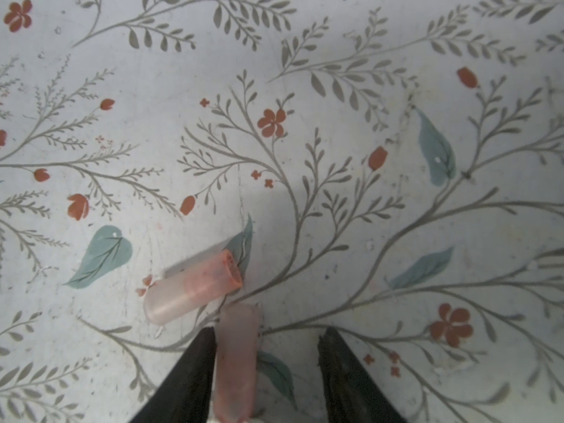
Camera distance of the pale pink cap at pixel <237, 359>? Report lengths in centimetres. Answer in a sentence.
The depth of the pale pink cap at pixel <237, 359> is 9.0cm.
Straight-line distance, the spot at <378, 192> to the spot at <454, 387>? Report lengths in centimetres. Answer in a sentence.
The spot at <378, 192> and the spot at <454, 387> are 7.6cm apart.
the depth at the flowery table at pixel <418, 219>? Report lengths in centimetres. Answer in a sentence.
Measured from the camera, the flowery table at pixel <418, 219> is 10.1cm away.
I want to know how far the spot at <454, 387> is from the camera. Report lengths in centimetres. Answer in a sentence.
Relative to the camera, the spot at <454, 387> sits at a depth of 9.6cm.
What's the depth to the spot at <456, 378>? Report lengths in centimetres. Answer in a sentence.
The camera sees the spot at <456, 378> at a depth of 9.6cm.
